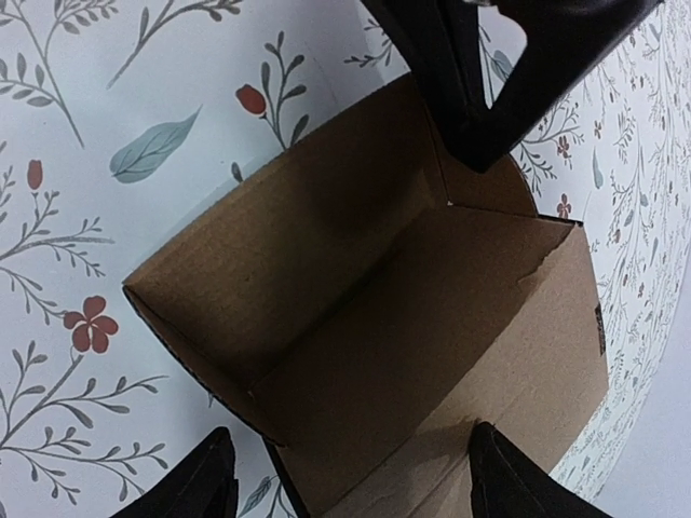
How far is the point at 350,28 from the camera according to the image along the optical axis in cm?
11.1

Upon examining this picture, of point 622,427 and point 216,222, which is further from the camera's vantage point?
point 622,427

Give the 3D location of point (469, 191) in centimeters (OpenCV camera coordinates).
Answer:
(4.2, -2.3, 12.2)

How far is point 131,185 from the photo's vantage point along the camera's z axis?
0.304 feet

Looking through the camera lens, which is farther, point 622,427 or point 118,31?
point 622,427

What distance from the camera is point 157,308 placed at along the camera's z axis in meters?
0.10

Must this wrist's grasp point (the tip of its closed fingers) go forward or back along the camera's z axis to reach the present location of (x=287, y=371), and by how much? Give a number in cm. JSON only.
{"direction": "forward", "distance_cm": 2.4}

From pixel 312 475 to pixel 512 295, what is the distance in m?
0.07

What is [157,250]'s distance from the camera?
0.10 meters

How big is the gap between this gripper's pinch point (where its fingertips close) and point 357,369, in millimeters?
22

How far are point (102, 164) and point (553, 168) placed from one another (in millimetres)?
202

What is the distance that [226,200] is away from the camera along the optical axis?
4.10 inches

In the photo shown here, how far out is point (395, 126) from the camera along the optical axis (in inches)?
4.68

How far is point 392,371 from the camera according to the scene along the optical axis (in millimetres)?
96

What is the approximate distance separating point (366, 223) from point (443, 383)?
6.0cm

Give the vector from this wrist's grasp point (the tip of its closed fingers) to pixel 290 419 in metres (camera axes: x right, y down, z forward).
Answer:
(-0.018, -0.005, 0.008)

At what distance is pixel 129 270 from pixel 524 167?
172 millimetres

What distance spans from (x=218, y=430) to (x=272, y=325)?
0.04 metres

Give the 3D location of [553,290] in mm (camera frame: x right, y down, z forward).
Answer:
(58, 10, 93)

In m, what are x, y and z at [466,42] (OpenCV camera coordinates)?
(0.032, -0.057, 0.083)

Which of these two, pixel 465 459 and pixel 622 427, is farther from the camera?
pixel 622 427

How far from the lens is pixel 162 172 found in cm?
9.6

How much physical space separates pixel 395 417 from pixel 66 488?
133 mm

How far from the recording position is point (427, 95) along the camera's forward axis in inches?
3.69

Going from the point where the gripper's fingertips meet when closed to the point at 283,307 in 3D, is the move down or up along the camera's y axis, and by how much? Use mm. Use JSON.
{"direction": "up", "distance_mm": 37}
